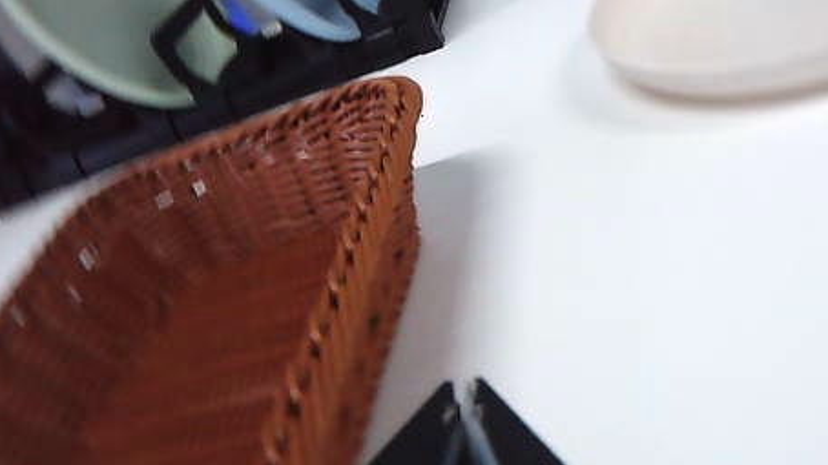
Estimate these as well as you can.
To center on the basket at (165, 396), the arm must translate left.
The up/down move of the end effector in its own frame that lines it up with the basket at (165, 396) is 0.116 m down.
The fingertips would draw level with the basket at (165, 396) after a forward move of 0.200 m.
